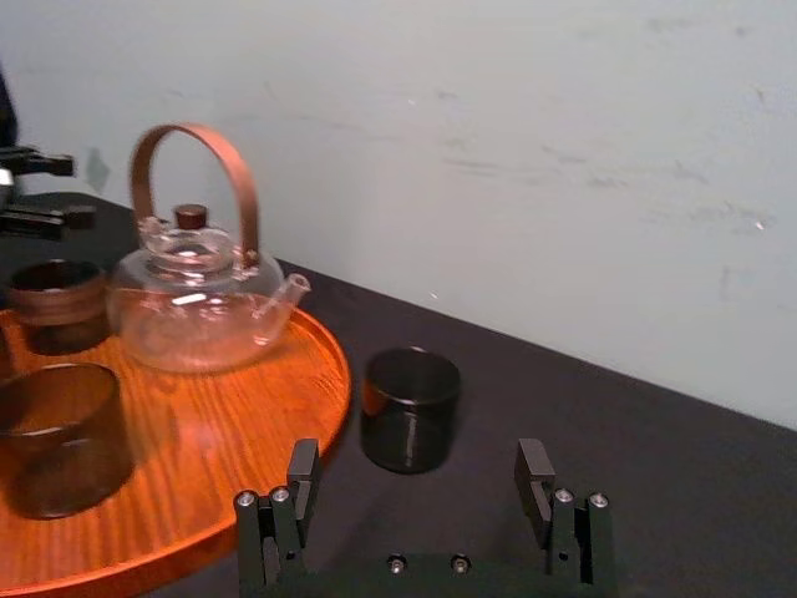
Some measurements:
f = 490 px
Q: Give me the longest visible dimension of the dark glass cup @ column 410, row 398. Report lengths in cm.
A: 8.5
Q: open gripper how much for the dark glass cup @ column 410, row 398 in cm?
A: 6.0
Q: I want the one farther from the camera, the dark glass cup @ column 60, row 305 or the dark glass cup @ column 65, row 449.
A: dark glass cup @ column 60, row 305
